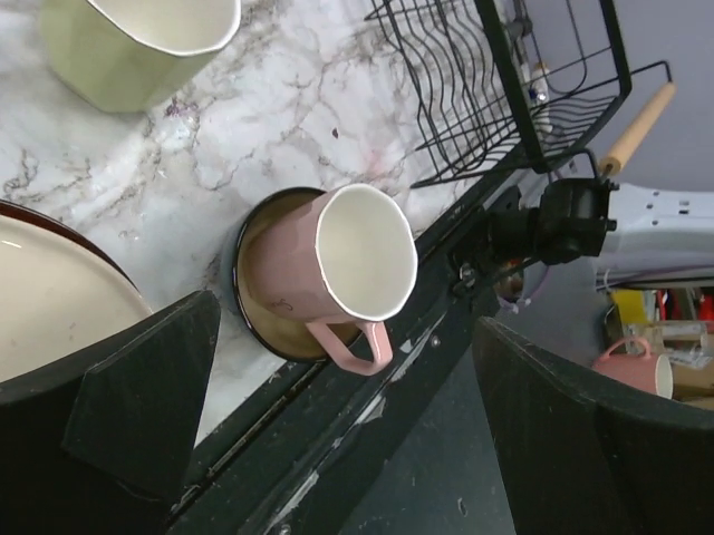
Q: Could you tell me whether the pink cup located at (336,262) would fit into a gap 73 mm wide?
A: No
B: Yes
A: A
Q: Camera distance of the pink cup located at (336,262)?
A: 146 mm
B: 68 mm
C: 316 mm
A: C
